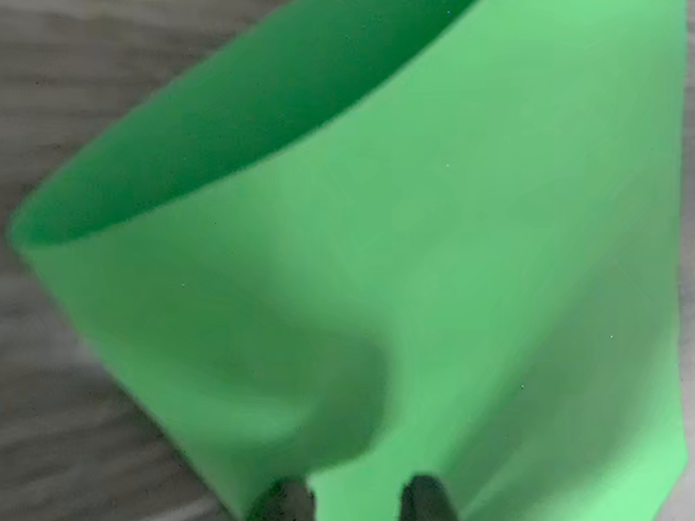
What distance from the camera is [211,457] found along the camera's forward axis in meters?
0.087

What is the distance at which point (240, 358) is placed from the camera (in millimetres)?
81

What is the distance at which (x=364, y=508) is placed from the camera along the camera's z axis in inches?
4.44

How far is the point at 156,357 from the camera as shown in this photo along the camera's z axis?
7.4 cm

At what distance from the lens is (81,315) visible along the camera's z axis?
6.7 centimetres

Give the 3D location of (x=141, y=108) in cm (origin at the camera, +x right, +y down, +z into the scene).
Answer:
(-1.9, -1.3, 6.0)

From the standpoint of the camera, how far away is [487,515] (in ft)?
0.466

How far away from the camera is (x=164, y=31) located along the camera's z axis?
0.189 ft

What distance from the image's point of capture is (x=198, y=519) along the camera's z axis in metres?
0.094

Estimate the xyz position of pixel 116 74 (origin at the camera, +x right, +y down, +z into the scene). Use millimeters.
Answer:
(-20, -15, 57)

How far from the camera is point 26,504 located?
0.075m

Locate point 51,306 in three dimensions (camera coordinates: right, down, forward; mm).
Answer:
(-28, 4, 65)
